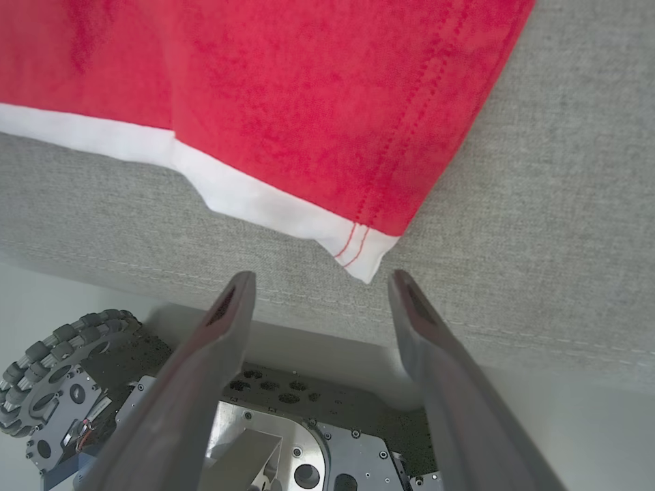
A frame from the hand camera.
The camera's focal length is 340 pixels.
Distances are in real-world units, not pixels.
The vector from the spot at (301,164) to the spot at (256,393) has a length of 0.332 meters.
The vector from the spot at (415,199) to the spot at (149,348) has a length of 0.458 meters.
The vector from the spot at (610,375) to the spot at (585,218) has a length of 0.073 meters.
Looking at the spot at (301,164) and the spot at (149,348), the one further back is the spot at (149,348).
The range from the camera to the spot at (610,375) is 0.126 meters.
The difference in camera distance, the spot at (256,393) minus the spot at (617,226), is 0.273 meters.
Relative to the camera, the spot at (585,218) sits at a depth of 0.099 meters.
